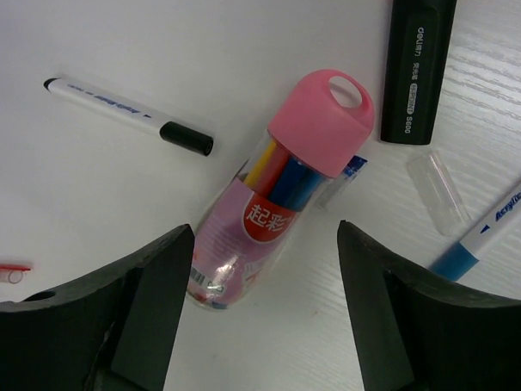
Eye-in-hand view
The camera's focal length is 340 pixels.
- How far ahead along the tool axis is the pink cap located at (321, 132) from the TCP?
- Approx. 3.2 centimeters.
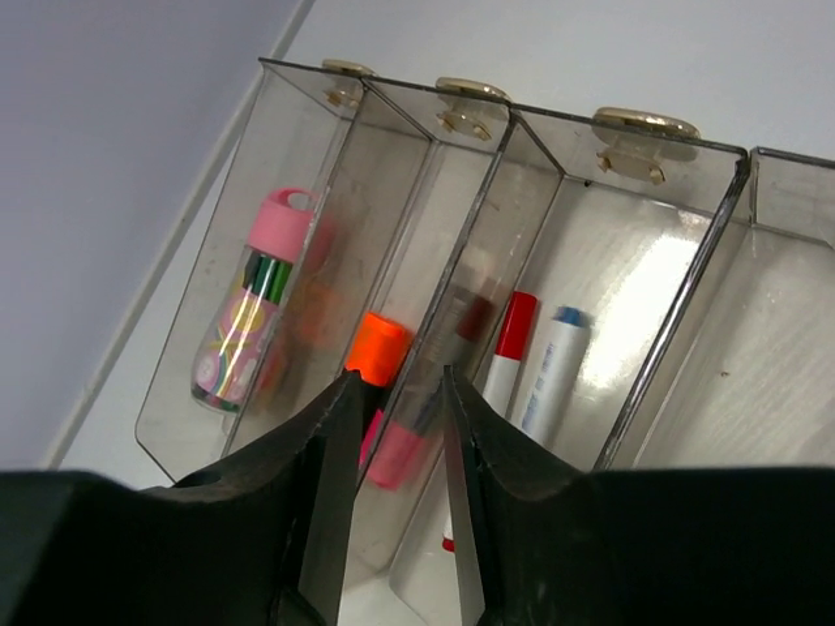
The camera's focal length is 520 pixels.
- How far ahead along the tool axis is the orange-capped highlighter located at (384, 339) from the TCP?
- Approx. 8.0 centimeters.
